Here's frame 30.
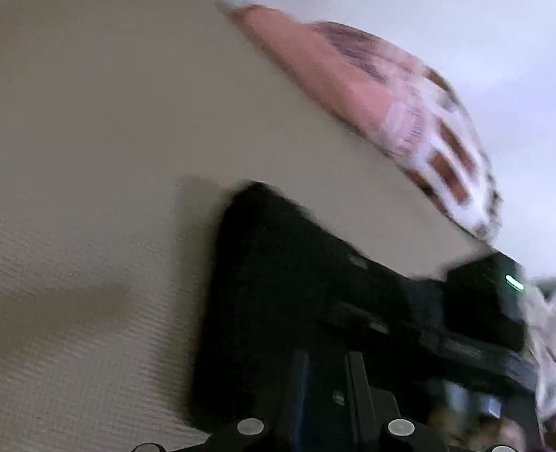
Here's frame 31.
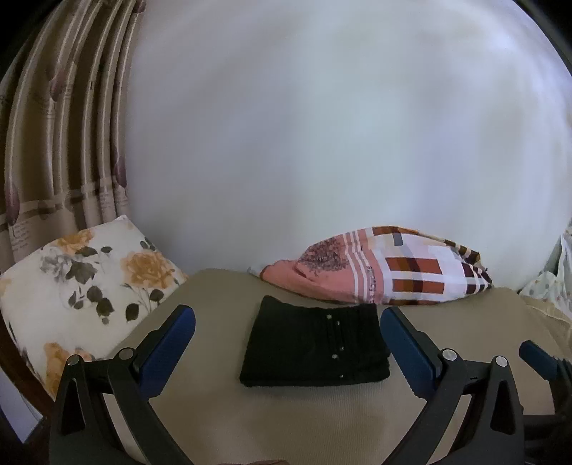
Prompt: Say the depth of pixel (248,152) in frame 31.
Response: 26.3 inches

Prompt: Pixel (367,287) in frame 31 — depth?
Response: 19.9 inches

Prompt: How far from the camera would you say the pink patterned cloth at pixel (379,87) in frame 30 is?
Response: 18.9 inches

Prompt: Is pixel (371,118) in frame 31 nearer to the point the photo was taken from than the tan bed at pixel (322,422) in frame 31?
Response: no

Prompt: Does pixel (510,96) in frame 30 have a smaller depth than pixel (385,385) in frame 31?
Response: no

